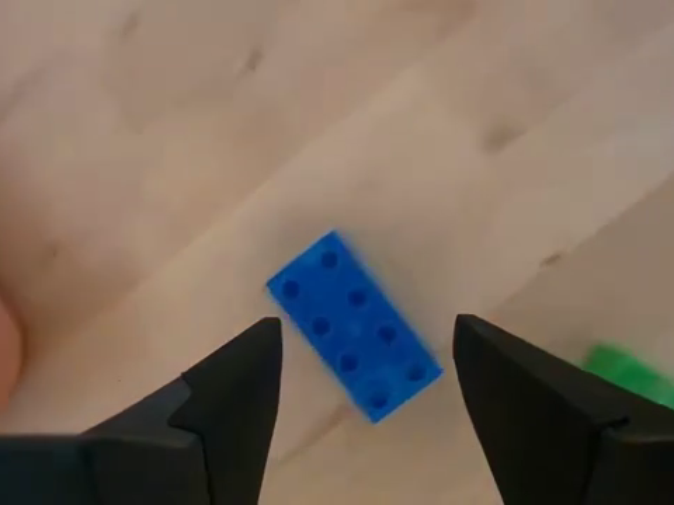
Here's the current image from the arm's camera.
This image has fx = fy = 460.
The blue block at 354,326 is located 44 millimetres from the end effector's fingertips.
